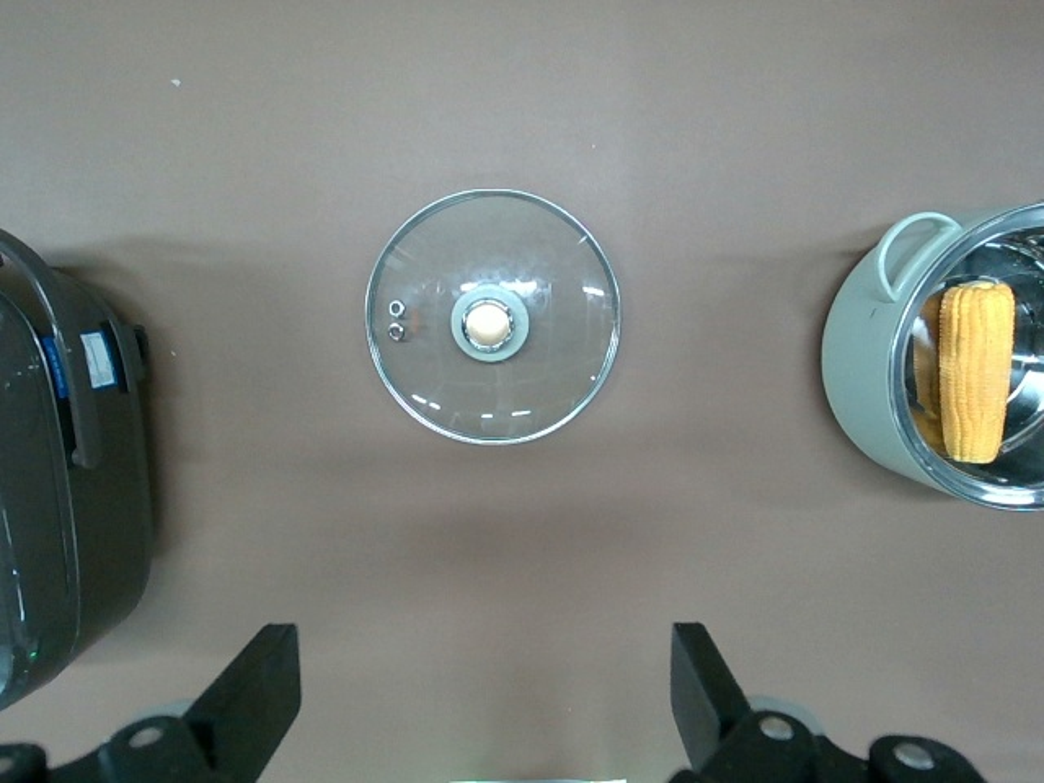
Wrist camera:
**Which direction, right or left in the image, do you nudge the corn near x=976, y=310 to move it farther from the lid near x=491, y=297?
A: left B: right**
B

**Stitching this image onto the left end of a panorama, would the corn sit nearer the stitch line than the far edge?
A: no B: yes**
B

